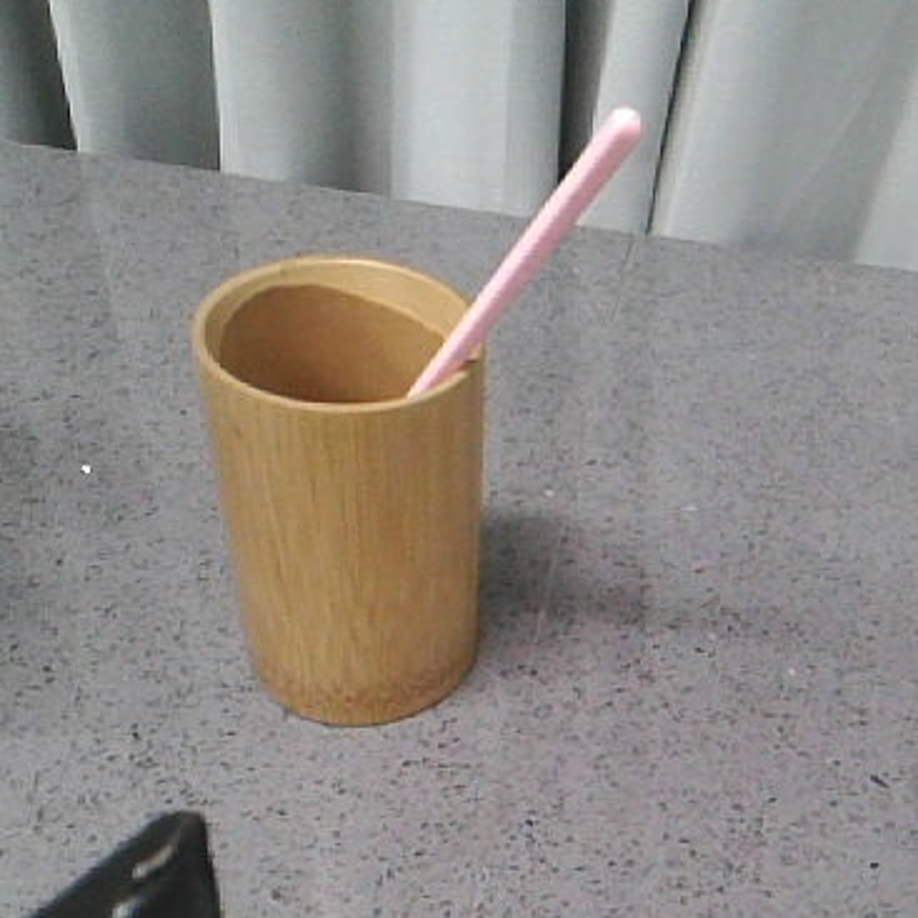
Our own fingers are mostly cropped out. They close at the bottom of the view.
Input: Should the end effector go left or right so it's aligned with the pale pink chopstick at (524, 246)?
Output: Going by the photo, left.
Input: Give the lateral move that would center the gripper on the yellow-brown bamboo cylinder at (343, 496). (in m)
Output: From here, 0.072 m to the left.
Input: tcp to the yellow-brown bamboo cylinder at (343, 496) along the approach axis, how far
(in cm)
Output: About 22.2 cm.
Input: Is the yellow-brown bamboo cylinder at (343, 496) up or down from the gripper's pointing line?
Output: The gripper should go down.
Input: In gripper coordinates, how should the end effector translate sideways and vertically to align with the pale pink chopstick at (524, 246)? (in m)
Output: Move 0.021 m to the left and 0.035 m up.
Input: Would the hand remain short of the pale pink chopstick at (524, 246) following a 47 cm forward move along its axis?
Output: no
